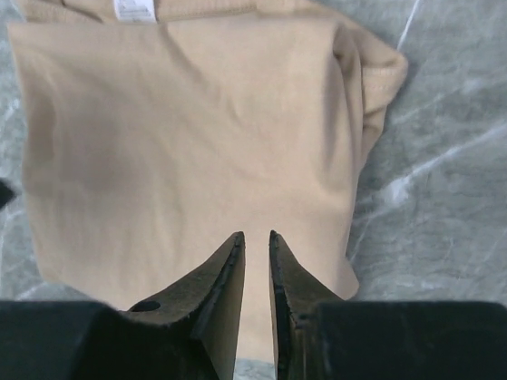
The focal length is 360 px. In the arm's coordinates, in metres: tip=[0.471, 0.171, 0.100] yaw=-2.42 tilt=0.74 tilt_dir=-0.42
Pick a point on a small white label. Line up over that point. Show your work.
Small white label: at (132, 1)
Spot straight below the gripper: (295, 210)
Offset right in the image ~ -0.118 m
Offset up in the image ~ 0.126 m
Image right, in the arm's axes = (cos(yaw), sin(yaw)) = (cos(-2.42), sin(-2.42)) = (-0.751, -0.661)
Image up, in the arm's axes = (-sin(yaw), cos(yaw)) = (0.661, -0.751)
Move = offset right * image right + offset up * image up = -0.118 * (-0.751, -0.661) + 0.126 * (0.661, -0.751) = (0.172, -0.017) m
Goal = tip + move = (0.471, 0.171) + (0.172, -0.017) = (0.643, 0.154) m
Distance to move = sqrt(0.172**2 + (-0.017)**2) = 0.173 m
Lined up already (within 0.02 m)? 0.173 >= 0.02, so no
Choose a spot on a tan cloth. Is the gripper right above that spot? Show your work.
Tan cloth: at (219, 119)
Spot straight below the gripper: (295, 210)
Offset right in the image ~ -0.046 m
Offset up in the image ~ 0.050 m
Image right, in the arm's axes = (cos(yaw), sin(yaw)) = (cos(-2.42), sin(-2.42)) = (-0.751, -0.661)
Image up, in the arm's axes = (-sin(yaw), cos(yaw)) = (0.661, -0.751)
Move = offset right * image right + offset up * image up = -0.046 * (-0.751, -0.661) + 0.050 * (0.661, -0.751) = (0.068, -0.007) m
Goal = tip + move = (0.471, 0.171) + (0.068, -0.007) = (0.539, 0.164) m
Distance to move = sqrt(0.068**2 + (-0.007)**2) = 0.068 m
Lined up (within 0.02 m)? 0.068 >= 0.02, so no
